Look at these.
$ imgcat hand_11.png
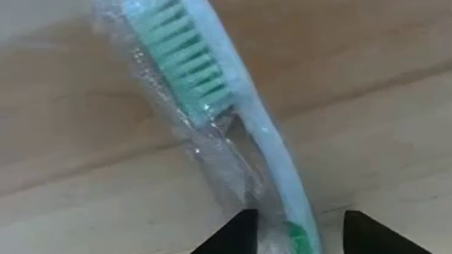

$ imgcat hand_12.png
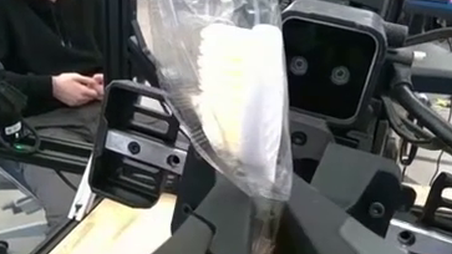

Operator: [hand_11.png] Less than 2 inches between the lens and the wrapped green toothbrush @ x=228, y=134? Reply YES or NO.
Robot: NO
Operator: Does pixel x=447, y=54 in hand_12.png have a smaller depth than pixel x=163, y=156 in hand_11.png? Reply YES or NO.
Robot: NO
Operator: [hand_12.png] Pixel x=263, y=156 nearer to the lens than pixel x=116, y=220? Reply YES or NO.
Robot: YES
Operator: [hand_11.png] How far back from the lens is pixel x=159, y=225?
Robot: 4.2 inches
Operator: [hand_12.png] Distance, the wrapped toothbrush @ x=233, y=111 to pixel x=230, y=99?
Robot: 0.1 inches
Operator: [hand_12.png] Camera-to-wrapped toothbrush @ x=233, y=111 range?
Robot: 3.4 inches
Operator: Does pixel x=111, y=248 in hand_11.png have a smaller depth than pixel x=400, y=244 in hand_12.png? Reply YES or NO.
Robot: YES
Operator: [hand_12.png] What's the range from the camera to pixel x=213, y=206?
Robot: 3.1 inches
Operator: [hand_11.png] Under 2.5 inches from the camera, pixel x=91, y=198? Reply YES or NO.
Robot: NO
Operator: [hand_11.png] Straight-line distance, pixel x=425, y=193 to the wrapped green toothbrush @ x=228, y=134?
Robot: 2.2 inches
